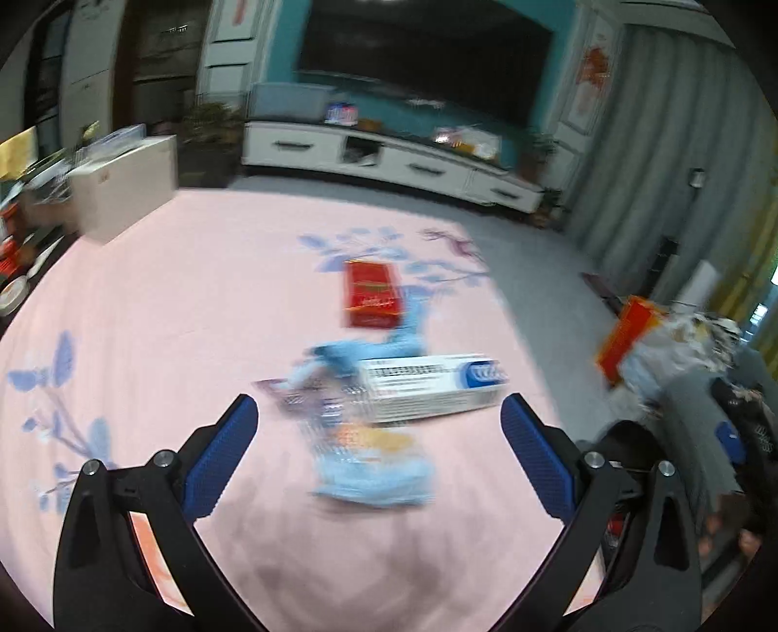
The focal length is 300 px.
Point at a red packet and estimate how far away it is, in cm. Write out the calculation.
Pixel: (372, 294)
Edge pixels: (344, 295), (401, 295)
Apparent span = 401 - 344 = 57 px
Physical span: about 6.0 cm
Depth = focal length * physical span / apparent span = 300 * 6.0 / 57 = 31.6 cm
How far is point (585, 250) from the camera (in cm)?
204.1
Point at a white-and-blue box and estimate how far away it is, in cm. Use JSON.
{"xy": [430, 387], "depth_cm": 22.2}
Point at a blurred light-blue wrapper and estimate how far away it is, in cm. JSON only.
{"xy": [372, 467], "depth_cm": 16.5}
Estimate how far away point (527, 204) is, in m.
1.90
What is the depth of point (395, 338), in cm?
25.2
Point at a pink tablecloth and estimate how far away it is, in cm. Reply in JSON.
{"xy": [170, 302], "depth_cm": 25.3}
